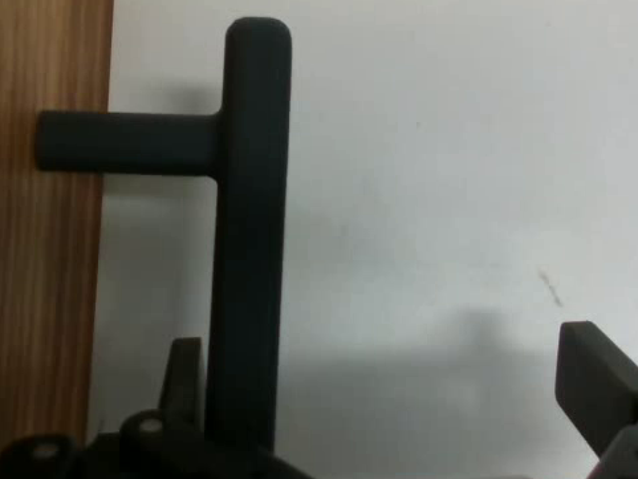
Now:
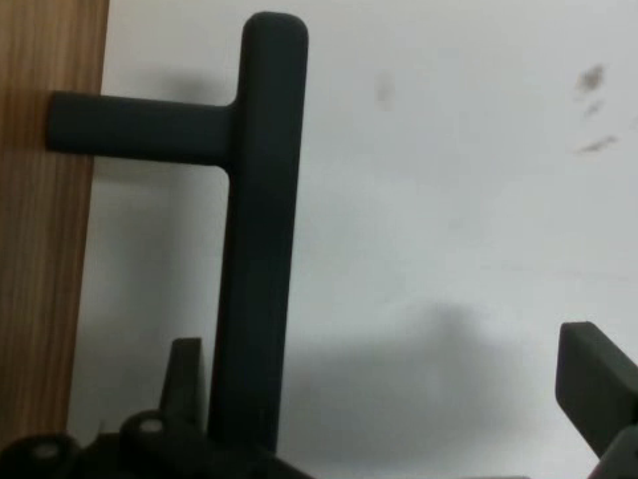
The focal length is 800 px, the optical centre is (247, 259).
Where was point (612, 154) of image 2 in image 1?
out of view
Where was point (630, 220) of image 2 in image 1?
out of view
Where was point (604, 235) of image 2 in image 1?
out of view
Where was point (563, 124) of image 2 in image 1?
out of view
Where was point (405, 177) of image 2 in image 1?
out of view
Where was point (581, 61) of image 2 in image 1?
out of view
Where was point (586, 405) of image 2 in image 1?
on the gripper
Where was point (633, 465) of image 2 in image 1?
on the gripper
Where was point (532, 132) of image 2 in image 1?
out of view
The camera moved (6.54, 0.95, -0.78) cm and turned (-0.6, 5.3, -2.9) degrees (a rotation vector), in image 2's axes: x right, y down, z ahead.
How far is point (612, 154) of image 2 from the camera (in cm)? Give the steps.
In image 1: out of view, so can't triangulate
Depth ~ 23.3 cm
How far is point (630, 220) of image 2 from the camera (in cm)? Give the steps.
In image 1: out of view, so can't triangulate
Depth ~ 23.1 cm
